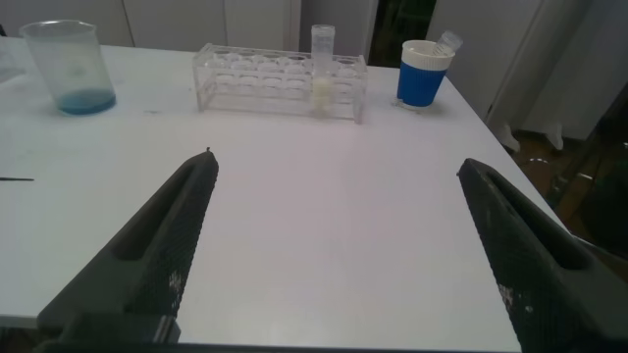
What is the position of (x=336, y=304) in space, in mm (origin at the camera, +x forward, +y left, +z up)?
(242, -19, -95)

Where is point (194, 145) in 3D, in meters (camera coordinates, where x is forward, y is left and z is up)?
(0.394, 0.145, 0.042)

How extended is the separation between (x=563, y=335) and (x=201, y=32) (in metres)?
1.487

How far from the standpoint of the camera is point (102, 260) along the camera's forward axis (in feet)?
0.230

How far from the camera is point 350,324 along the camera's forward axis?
23.1 cm

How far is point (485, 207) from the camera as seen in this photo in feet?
0.324

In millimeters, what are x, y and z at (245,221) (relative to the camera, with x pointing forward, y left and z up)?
(301, 62, -39)

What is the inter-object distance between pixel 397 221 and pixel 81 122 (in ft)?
1.384

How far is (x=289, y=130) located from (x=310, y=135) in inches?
1.16

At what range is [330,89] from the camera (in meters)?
0.445

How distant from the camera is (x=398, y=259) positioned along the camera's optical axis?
27.9 centimetres

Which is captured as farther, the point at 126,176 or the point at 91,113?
the point at 91,113

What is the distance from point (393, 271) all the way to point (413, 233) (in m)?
0.051

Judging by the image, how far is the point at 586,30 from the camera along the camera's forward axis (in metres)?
1.480

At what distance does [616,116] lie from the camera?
0.857m

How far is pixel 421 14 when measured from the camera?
7.691 ft

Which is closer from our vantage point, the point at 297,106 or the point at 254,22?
the point at 297,106

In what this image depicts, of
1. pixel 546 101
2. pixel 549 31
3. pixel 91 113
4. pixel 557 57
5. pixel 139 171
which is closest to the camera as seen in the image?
pixel 139 171

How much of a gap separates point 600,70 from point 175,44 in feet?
6.596

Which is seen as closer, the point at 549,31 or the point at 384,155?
the point at 384,155

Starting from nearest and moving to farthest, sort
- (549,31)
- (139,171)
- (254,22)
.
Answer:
(139,171) → (254,22) → (549,31)

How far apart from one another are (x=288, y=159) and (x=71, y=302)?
1.068ft

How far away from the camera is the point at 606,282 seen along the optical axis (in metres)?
0.067
